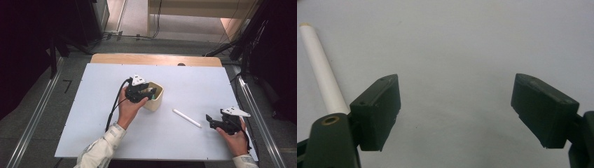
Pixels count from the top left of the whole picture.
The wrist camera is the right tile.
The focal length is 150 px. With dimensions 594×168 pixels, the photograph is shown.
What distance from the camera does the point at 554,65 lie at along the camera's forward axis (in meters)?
0.15

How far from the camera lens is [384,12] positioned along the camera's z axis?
0.19 m

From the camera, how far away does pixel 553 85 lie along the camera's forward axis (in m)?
0.14

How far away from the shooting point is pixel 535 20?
0.18 m

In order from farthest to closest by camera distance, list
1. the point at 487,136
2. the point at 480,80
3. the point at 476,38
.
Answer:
the point at 476,38, the point at 480,80, the point at 487,136

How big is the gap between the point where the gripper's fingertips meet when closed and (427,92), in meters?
0.03

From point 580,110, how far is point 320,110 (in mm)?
211

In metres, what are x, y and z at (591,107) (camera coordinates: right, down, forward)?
(0.123, 0.020, 0.128)

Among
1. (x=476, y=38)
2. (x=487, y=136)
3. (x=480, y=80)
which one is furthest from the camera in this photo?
(x=476, y=38)

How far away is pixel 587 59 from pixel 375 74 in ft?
0.69

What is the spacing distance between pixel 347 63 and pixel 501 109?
14.8 centimetres

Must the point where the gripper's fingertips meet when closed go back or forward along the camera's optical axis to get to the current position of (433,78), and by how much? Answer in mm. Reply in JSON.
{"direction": "forward", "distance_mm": 27}

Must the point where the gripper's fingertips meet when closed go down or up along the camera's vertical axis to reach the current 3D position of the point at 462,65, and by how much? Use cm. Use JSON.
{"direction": "up", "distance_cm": 2.4}

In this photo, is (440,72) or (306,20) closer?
(440,72)

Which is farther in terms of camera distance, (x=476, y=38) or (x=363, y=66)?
(x=476, y=38)

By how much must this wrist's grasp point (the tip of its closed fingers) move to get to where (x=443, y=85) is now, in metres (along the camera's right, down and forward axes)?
(-0.011, -0.005, 0.024)

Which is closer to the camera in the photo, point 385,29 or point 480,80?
point 480,80

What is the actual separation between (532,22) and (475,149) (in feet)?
0.54

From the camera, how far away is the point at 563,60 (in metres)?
0.15

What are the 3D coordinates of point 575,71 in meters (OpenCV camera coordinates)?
(0.127, -0.012, 0.147)

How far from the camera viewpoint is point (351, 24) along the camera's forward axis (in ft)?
0.57

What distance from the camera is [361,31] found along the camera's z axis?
169 millimetres

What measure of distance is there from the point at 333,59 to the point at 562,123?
0.18 metres

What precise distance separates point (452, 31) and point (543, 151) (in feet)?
0.46

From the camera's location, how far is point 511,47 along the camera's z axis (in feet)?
0.53

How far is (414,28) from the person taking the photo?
0.568 ft

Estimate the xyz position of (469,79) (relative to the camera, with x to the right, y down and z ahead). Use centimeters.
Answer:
(2.2, -0.4, 14.0)
